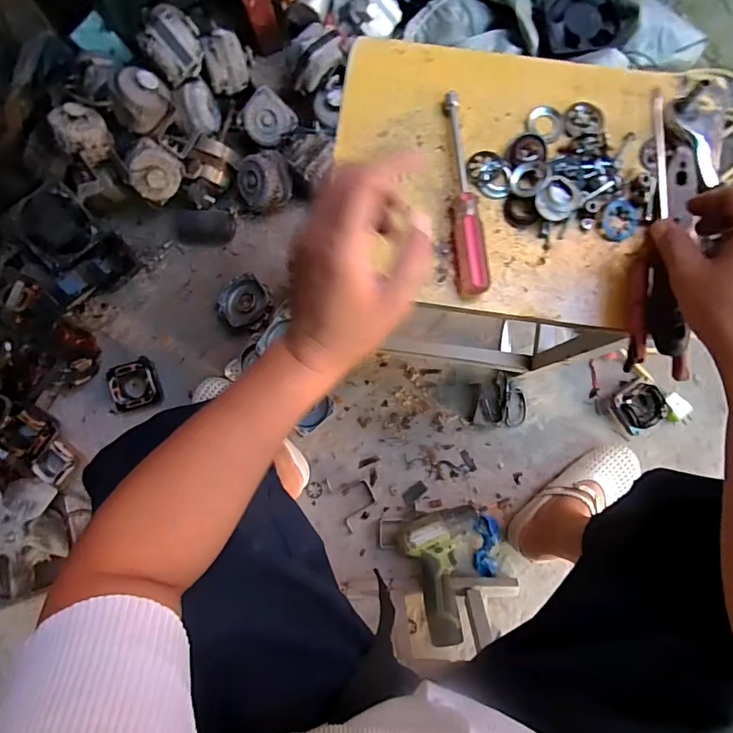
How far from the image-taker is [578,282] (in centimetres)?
41.5

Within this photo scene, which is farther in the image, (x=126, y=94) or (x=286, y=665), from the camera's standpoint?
(x=126, y=94)

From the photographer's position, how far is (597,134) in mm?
422

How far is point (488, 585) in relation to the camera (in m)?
0.792

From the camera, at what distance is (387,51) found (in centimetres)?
43.6

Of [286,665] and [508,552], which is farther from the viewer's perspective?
[508,552]

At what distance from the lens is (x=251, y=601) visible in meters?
0.392

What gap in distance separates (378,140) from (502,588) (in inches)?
28.29

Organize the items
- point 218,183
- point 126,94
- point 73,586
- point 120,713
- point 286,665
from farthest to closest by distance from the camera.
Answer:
point 218,183
point 126,94
point 286,665
point 73,586
point 120,713

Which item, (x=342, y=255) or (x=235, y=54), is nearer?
(x=342, y=255)

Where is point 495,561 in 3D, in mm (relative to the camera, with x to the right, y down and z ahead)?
(221, 336, 800)

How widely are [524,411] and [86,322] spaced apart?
31.59 inches

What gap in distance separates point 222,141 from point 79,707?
2.770 ft

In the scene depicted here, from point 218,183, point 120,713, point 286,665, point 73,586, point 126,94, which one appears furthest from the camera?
point 218,183

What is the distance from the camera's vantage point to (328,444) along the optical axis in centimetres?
84.6

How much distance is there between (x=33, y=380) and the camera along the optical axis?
776 mm

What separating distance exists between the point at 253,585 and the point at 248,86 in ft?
2.650

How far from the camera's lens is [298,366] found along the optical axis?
1.027 feet

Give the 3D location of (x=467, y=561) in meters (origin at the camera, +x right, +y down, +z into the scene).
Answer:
(0.174, 0.339, 0.804)

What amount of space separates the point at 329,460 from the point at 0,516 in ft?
1.798

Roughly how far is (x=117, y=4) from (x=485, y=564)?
117.2 centimetres

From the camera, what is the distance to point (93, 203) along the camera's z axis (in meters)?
0.842

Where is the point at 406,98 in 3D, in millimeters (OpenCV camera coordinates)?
(35, -238, 437)
